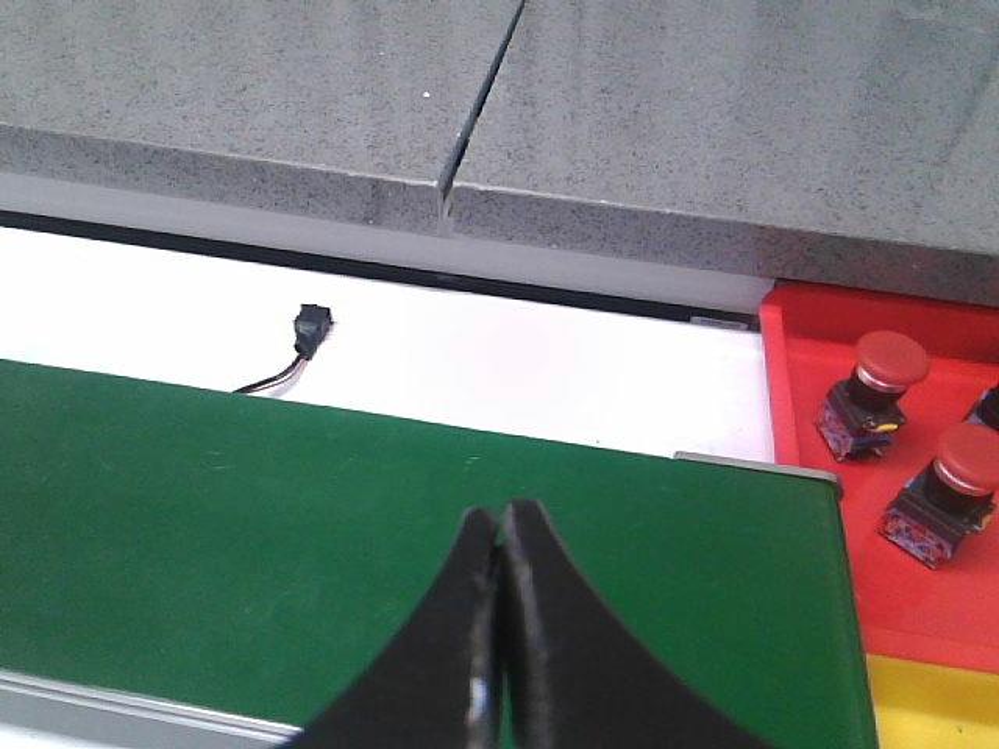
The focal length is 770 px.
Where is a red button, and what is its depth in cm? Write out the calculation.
Location: (890, 354)
Opposite edges: (859, 358), (927, 358)
Size in the image = 927 - 859 = 68 px
True size ≈ 3.4 cm
Depth = focal length * true size / size in the image = 770 * 3.4 / 68 = 38.5 cm
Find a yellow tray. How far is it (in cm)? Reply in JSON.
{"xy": [927, 706], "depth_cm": 35.3}
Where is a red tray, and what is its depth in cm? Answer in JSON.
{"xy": [921, 615], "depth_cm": 39.0}
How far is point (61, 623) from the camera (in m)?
0.306
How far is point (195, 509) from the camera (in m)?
0.343
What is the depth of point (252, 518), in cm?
34.1
